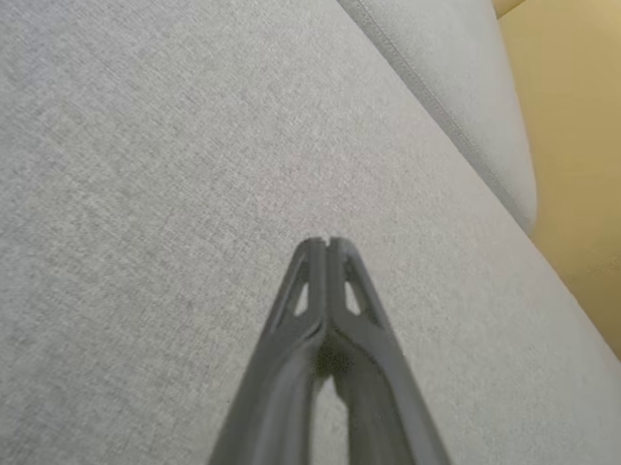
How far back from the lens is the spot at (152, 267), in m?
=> Its depth is about 0.163 m.
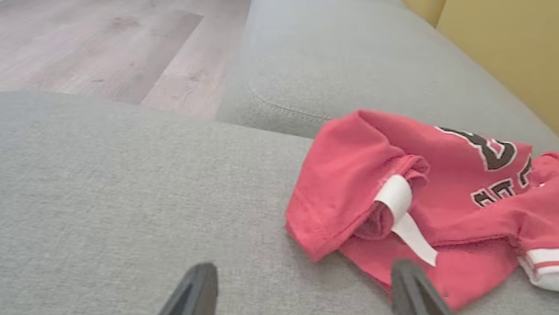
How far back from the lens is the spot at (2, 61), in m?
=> Its depth is about 1.388 m.
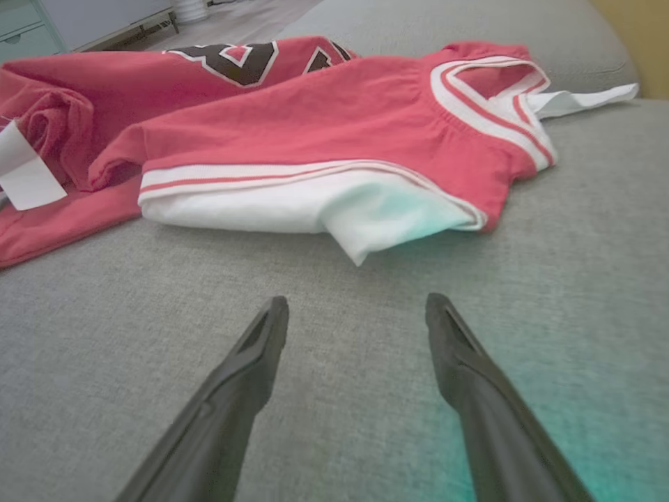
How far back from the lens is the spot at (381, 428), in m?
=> Its depth is about 0.092 m.
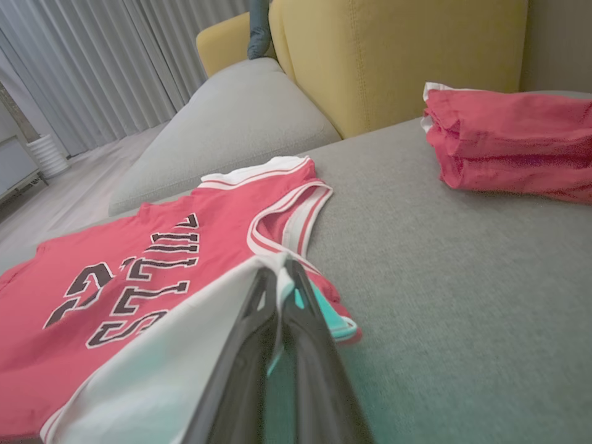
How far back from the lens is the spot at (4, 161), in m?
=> Its depth is about 2.355 m.
